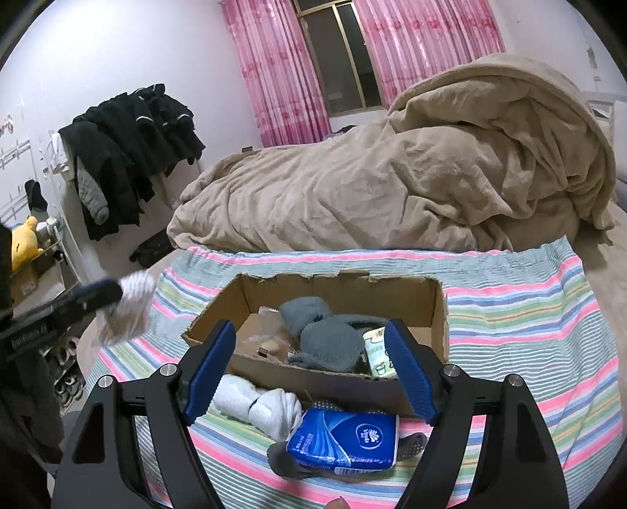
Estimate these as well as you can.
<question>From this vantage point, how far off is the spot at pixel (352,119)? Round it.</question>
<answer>About 2.4 m from the camera.</answer>
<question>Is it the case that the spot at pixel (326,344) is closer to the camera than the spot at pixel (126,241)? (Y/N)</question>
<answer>Y.</answer>
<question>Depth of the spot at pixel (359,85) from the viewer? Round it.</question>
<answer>I'd estimate 2.2 m.</answer>
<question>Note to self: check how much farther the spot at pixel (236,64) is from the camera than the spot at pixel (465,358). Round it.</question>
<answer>2.1 m farther.</answer>
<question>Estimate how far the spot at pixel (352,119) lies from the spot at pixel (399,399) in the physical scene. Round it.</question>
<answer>I'd say 2.8 m.</answer>
